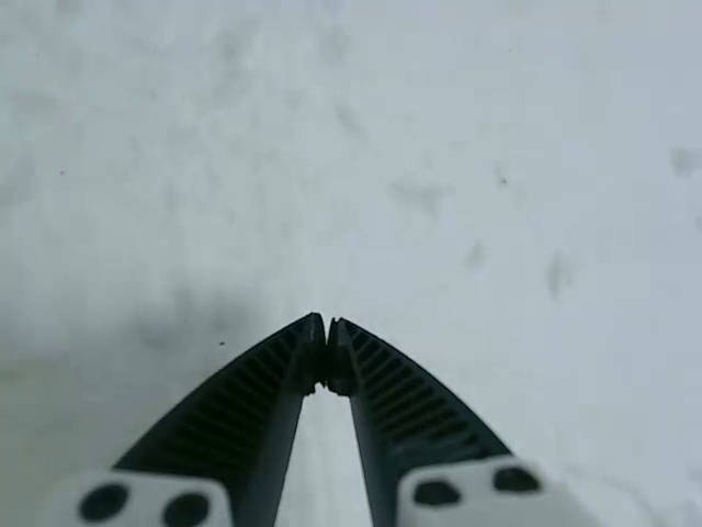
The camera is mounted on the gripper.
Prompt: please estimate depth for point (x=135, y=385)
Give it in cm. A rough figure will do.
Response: ~12 centimetres

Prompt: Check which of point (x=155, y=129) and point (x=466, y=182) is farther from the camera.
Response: point (x=466, y=182)

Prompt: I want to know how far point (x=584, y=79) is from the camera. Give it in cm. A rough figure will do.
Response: ~18 centimetres

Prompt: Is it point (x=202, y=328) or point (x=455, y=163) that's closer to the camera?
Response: point (x=202, y=328)

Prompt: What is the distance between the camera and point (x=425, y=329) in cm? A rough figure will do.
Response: ~15 centimetres

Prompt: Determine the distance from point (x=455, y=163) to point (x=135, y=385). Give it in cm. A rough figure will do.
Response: ~11 centimetres

